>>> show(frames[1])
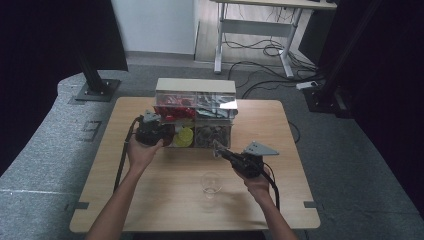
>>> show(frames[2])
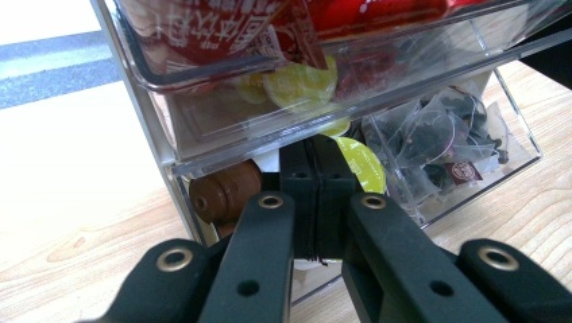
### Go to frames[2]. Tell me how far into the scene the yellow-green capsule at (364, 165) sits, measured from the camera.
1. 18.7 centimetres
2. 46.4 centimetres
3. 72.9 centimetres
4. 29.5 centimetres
1.

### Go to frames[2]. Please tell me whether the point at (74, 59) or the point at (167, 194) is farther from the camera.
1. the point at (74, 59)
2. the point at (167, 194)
1.

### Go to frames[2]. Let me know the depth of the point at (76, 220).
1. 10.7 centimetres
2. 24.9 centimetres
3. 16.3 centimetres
2.

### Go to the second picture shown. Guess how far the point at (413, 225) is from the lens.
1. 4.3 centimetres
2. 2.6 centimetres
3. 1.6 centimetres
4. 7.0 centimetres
4.

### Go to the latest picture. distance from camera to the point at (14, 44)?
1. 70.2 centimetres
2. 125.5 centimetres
2.

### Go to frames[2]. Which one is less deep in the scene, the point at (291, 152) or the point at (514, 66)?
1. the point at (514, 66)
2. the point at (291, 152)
2.

